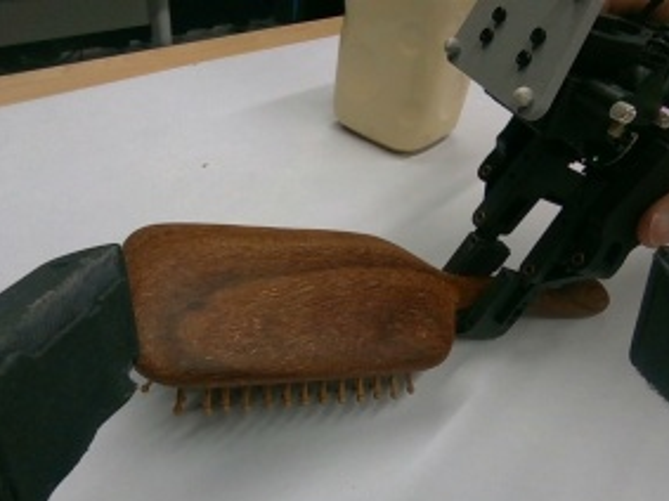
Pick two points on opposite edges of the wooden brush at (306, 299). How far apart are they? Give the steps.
Actual span ≈ 7.2 cm
Opposite edges: (306, 230), (306, 402)
Apparent span = 402 - 230 = 172 px
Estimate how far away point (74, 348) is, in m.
0.07
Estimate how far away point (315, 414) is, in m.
0.21
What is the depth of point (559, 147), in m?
0.21
